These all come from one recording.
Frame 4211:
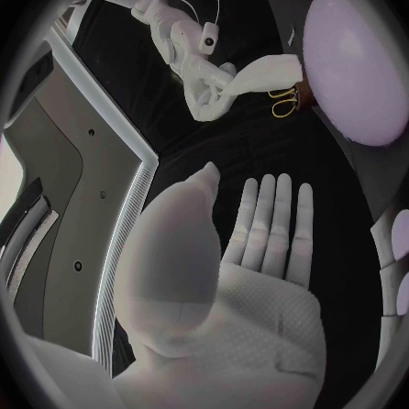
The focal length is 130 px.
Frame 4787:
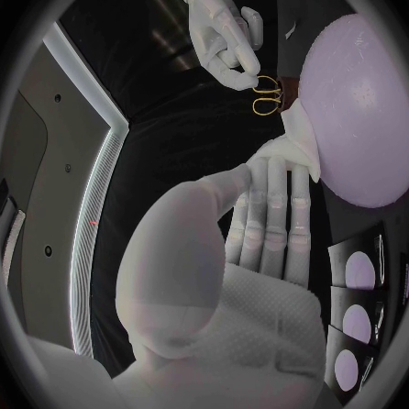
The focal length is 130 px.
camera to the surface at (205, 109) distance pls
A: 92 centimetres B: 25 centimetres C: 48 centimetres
A: 92 centimetres

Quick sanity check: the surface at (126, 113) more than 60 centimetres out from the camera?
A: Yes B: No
A: Yes

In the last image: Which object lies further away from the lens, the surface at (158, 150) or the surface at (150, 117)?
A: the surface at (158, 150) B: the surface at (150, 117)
B: the surface at (150, 117)

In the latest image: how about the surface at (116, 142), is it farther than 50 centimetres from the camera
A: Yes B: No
A: Yes

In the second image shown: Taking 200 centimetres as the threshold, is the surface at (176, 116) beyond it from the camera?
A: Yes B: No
B: No

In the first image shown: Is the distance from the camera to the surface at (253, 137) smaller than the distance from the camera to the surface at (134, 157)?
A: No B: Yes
B: Yes

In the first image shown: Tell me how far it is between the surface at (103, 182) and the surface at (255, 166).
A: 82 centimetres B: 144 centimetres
B: 144 centimetres

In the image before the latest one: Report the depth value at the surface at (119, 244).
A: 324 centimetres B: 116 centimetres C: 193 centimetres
B: 116 centimetres

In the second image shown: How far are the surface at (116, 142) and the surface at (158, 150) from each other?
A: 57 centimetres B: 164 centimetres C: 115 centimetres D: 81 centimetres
D: 81 centimetres

